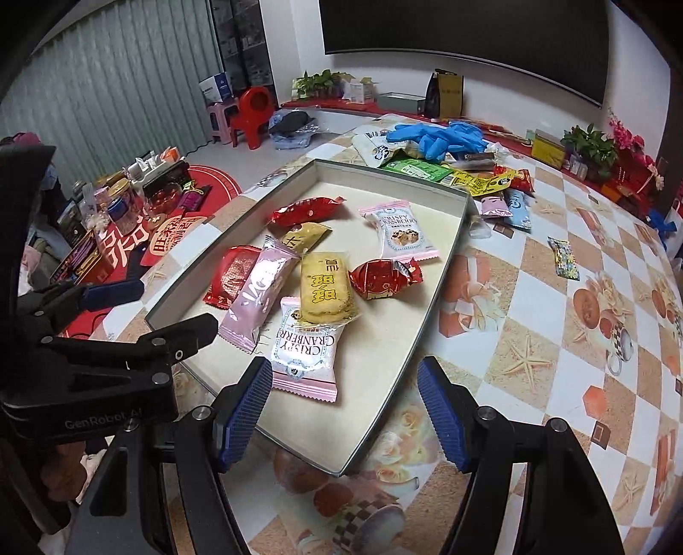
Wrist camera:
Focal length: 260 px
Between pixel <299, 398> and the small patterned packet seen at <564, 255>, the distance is 12.1 inches.
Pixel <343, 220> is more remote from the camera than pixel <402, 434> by 5.3 inches.
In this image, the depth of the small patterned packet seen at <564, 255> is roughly 8.7 inches.
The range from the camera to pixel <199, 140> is 93.5 inches.
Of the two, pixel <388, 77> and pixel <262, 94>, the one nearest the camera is pixel <388, 77>.
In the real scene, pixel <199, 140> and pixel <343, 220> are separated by 125.6 inches, point to point.
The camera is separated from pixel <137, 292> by 6.2 inches.
